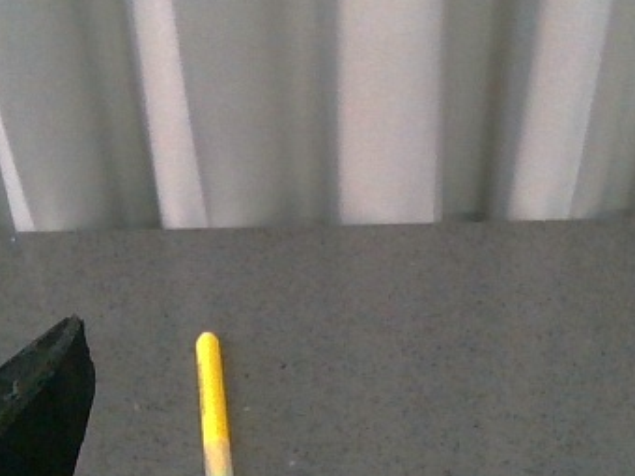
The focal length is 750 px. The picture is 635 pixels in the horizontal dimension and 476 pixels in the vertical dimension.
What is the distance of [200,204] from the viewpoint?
0.666 m

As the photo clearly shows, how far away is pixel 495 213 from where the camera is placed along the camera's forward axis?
0.714 metres

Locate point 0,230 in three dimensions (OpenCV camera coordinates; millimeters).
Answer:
(-291, -7, 686)

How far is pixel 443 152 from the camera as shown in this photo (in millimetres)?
668

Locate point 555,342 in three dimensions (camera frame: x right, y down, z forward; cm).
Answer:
(16.9, 7.4, 53.2)

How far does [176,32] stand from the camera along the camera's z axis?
55.9cm

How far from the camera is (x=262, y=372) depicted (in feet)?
1.683

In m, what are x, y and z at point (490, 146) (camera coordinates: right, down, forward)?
(0.160, -0.085, 0.685)

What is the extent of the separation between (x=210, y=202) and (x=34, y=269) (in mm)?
157

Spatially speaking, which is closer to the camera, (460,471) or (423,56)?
(460,471)

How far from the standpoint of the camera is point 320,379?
0.505 meters

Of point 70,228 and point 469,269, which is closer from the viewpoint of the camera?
point 469,269

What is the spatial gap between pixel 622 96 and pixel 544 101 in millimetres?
79

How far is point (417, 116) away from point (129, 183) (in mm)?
277

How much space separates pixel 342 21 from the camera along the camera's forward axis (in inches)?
23.01

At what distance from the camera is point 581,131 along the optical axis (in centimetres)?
62.5

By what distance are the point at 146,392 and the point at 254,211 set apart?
0.800ft

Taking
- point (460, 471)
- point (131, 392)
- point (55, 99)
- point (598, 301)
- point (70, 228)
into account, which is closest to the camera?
point (460, 471)

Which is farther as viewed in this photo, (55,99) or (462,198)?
(462,198)

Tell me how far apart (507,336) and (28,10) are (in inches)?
17.26

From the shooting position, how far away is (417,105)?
62.0 cm

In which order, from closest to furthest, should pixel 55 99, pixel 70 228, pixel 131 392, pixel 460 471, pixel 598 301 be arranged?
pixel 460 471, pixel 131 392, pixel 598 301, pixel 55 99, pixel 70 228

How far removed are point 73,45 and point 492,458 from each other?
44.8cm
